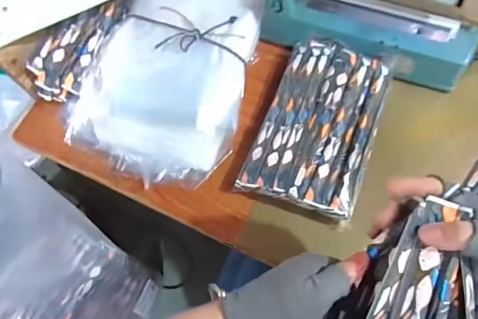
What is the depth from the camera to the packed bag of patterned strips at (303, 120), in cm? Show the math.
Opposite edges: (340, 44), (289, 203)
True size across the view ≈ 23.7 cm
Apparent size = sqrt((340 - 289)^2 + (203 - 44)^2) = 167 px
Focal length ≈ 370 px
Depth = focal length * true size / apparent size = 370 * 23.7 / 167 = 52.5 cm
